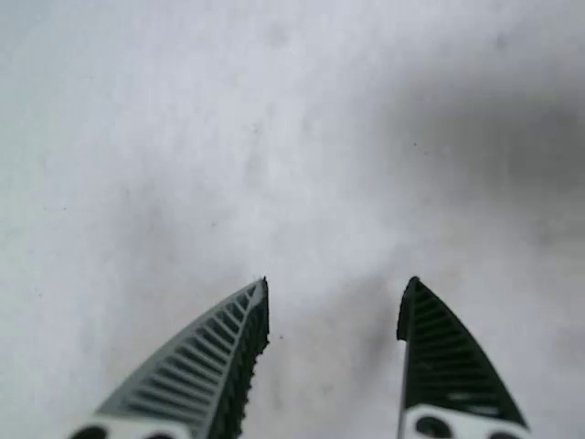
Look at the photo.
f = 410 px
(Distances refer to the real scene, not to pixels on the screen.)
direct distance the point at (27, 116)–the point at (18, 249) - 72 millimeters.
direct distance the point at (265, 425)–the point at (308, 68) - 137 millimeters.
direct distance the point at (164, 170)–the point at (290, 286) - 79 millimeters.
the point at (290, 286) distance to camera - 154 millimeters.
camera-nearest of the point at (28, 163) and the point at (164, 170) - The point at (164, 170).
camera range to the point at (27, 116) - 222 millimeters.
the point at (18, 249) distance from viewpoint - 207 millimeters.
